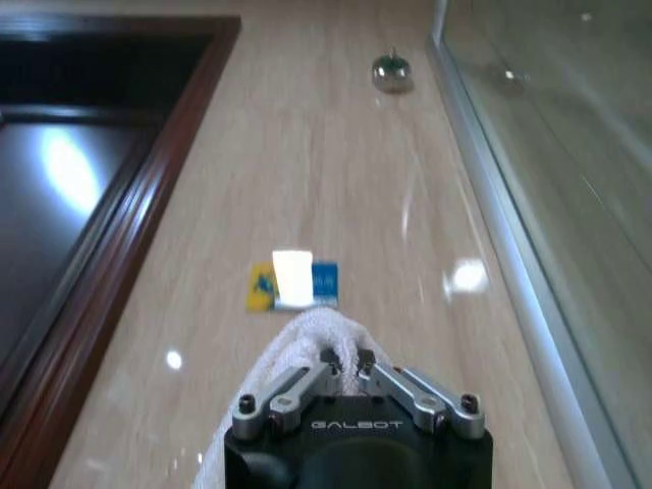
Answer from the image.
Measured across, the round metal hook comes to 0.089 meters.
